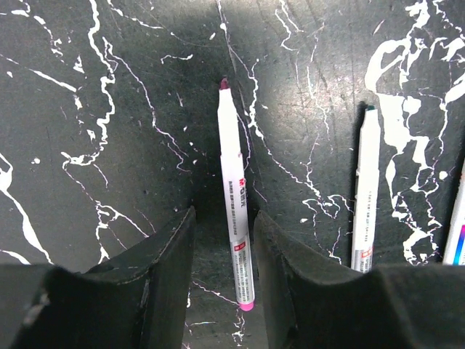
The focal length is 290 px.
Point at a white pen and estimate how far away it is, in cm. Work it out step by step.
Position in the image: (231, 156)
Opposite edges: (225, 195), (246, 193)
Apparent size = sqrt((246 - 225)^2 + (195 - 193)^2) = 21 px
Actual size: about 1.0 cm
Distance from the camera = focal length * actual size / apparent size = 290 * 1.0 / 21 = 13.8 cm
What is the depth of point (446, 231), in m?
0.157
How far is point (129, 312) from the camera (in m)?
0.059
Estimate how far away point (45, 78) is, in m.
0.118
